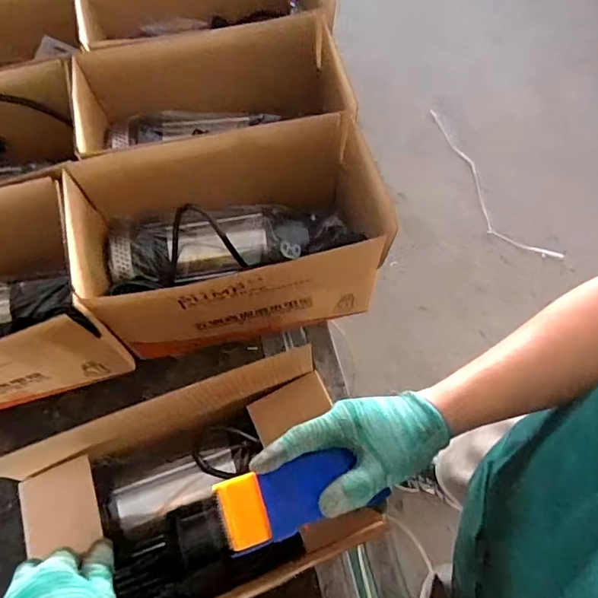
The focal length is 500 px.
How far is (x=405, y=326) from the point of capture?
1.45m

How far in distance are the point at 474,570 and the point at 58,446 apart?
1.336ft

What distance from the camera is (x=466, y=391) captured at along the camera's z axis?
0.44 metres

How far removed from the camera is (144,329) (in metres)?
0.61

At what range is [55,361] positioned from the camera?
0.60m

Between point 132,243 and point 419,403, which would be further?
point 132,243

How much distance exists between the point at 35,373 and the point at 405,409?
44.3cm

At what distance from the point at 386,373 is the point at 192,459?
2.947 feet

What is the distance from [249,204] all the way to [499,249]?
117.2 centimetres

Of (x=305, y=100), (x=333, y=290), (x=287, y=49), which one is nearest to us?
(x=333, y=290)

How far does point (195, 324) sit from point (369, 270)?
0.731 ft

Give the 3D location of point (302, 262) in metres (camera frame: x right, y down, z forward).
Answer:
(0.004, -0.039, 0.536)

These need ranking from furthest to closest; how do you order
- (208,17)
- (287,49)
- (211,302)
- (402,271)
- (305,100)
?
(402,271), (208,17), (305,100), (287,49), (211,302)

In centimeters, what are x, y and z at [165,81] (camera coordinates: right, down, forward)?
(-18.9, -30.7, 71.1)

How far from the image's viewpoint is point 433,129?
178.8 centimetres

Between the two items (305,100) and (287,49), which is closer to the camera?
(287,49)

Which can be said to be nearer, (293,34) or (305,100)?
(293,34)

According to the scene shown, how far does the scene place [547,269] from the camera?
1.60 meters

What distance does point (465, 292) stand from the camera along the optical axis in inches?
60.32

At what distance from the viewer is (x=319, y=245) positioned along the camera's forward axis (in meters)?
0.69

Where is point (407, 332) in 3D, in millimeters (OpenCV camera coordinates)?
(309, 94, 1431)

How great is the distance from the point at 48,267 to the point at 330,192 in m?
0.42

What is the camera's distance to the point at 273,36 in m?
0.68
